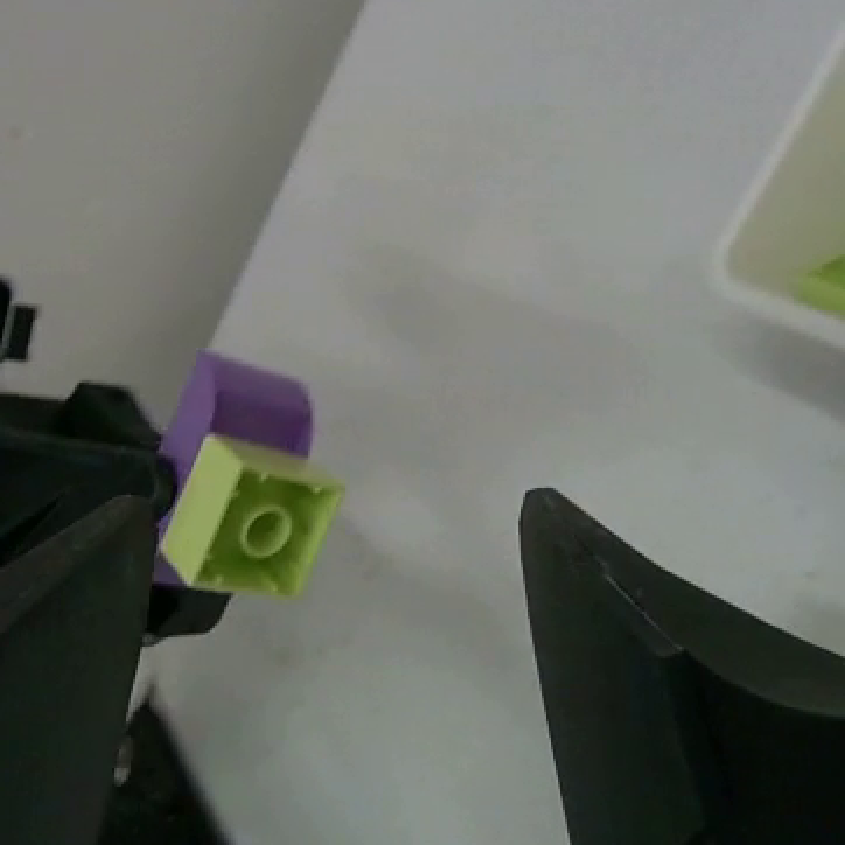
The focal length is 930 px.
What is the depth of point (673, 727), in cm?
7.7
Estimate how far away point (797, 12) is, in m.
0.349
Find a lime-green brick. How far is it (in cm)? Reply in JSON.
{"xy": [248, 526], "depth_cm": 21.3}
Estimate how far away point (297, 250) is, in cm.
61.6
